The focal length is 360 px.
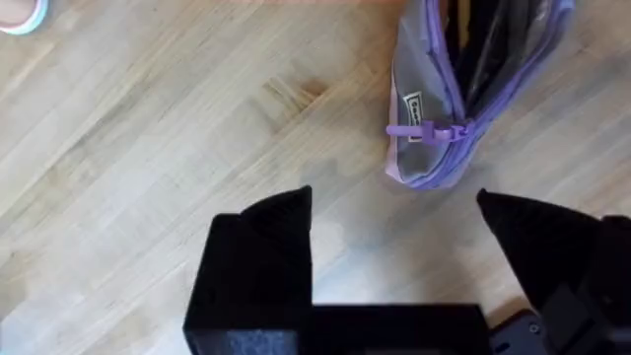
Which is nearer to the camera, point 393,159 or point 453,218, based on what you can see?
point 393,159

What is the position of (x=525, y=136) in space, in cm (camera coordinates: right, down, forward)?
(20.0, -4.2, 33.9)

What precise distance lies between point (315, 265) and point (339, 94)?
179 mm

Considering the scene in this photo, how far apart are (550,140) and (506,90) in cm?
12.4

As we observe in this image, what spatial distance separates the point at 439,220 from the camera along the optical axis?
1.174 ft

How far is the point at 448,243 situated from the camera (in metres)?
0.36

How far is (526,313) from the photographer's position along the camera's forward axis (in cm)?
34.9

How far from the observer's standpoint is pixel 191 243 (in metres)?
0.40

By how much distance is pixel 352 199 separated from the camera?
0.37 m

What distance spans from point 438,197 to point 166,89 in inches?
11.95

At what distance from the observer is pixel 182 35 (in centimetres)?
37.4

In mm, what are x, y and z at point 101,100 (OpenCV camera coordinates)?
(-232, -89, 393)

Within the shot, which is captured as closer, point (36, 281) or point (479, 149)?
point (479, 149)

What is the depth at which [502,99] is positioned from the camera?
252mm

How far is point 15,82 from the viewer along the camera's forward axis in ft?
1.33

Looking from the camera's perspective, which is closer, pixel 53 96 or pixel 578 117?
pixel 578 117

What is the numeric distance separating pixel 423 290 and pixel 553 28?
25.4 cm

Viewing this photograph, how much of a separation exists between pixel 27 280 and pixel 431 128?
1.595 feet

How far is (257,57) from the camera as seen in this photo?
1.198 feet

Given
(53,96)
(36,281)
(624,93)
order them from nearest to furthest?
1. (624,93)
2. (53,96)
3. (36,281)

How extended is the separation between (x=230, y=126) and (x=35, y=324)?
34.4 centimetres

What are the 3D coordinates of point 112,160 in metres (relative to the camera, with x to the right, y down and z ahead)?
(-0.222, -0.023, 0.398)

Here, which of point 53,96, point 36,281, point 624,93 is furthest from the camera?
point 36,281
